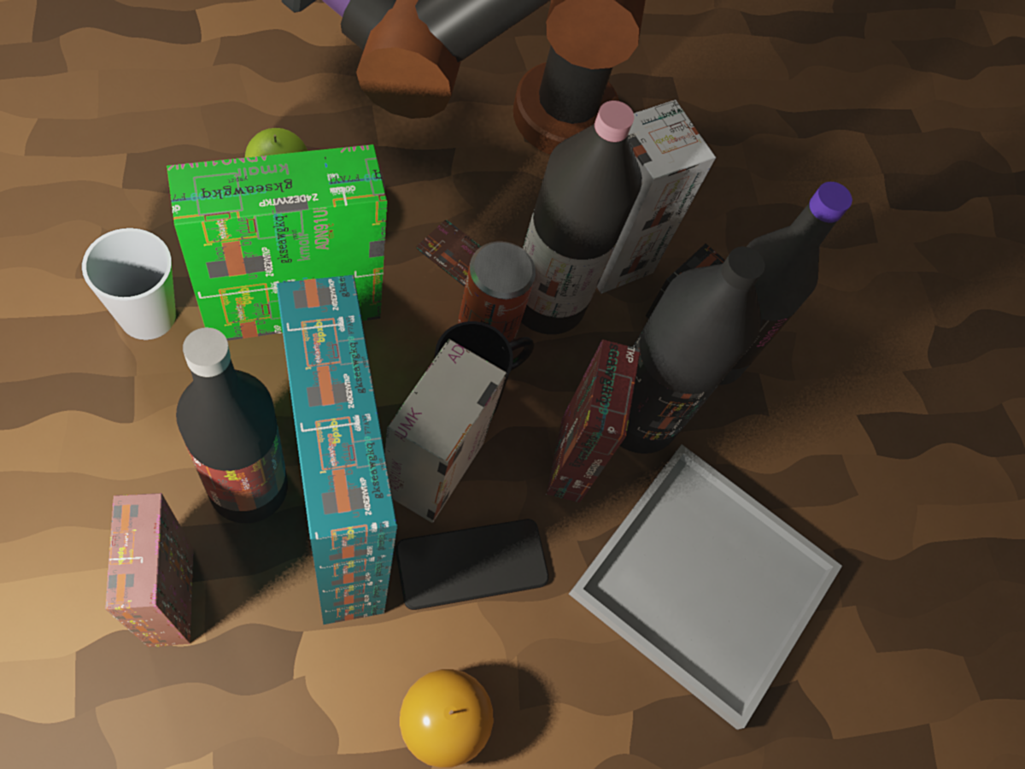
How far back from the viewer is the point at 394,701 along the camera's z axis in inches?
34.18

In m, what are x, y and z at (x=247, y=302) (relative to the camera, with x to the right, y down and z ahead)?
(-0.261, -0.080, 0.933)

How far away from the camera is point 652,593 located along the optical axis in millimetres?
944

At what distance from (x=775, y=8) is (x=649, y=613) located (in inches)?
34.59

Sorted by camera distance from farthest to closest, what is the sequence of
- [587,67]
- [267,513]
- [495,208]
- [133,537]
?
[495,208] > [587,67] > [267,513] > [133,537]

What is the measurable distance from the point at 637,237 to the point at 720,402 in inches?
8.20

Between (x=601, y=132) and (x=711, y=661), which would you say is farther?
(x=711, y=661)

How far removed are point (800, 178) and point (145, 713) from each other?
37.60 inches

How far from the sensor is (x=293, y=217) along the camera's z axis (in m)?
0.824

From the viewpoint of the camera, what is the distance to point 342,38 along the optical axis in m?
1.187

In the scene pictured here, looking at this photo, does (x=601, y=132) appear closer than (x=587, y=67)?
Yes

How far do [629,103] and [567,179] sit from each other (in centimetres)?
42.8

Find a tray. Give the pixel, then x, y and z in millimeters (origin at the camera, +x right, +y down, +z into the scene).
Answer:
(707, 585), at (197, 203, 956)

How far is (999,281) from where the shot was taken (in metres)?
1.183

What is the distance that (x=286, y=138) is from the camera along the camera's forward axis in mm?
1034

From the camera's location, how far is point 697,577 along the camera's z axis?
3.145 ft

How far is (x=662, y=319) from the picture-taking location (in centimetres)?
81.8

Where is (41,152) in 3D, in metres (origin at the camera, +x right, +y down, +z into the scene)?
(-0.522, -0.257, 1.053)
